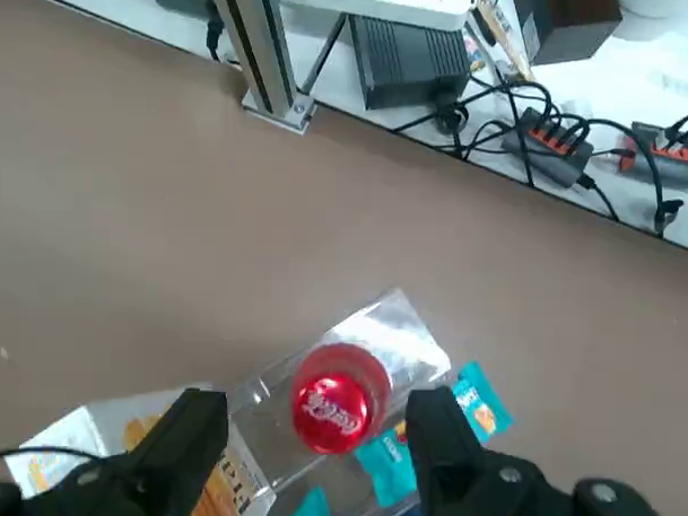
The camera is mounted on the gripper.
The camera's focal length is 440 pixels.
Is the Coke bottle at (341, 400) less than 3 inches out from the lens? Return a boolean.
False
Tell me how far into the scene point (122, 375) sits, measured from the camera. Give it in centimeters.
47.4 centimeters
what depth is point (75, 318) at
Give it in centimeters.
48.8 centimeters
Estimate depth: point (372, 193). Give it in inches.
20.2 inches
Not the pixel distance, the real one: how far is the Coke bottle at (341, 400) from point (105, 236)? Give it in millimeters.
462 millimeters
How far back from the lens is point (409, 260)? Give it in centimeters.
49.6 centimeters
